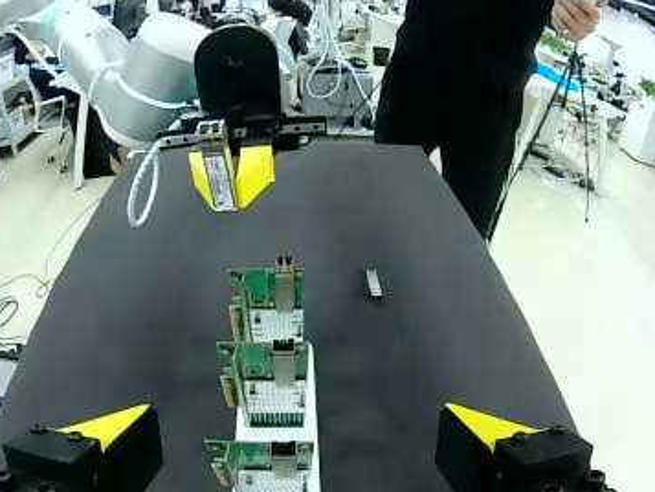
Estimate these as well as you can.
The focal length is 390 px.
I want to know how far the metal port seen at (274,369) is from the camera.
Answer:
268 mm
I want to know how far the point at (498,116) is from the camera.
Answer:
866 mm
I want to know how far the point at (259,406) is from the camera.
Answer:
305 mm
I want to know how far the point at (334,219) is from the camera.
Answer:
625 mm
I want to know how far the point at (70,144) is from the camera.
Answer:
2484 mm
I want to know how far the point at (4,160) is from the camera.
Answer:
2618 mm
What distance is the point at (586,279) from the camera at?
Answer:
1729 mm
